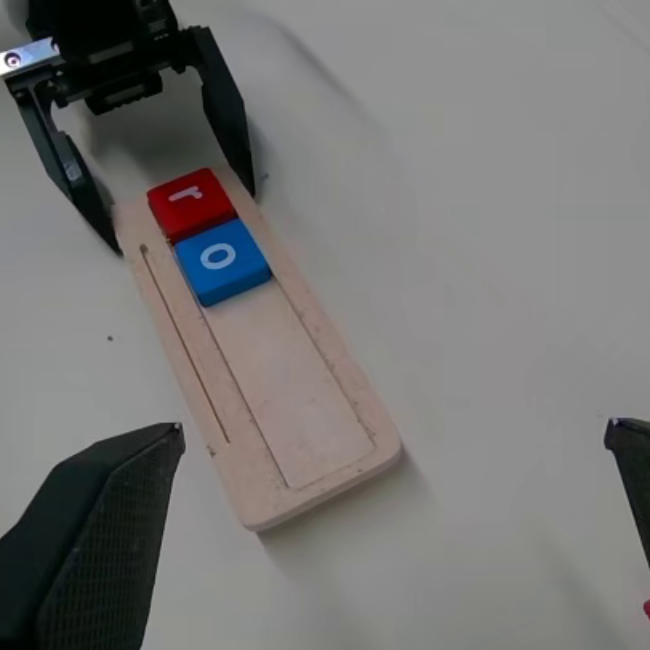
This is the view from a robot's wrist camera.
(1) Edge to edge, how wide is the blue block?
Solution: roughly 1.3 inches
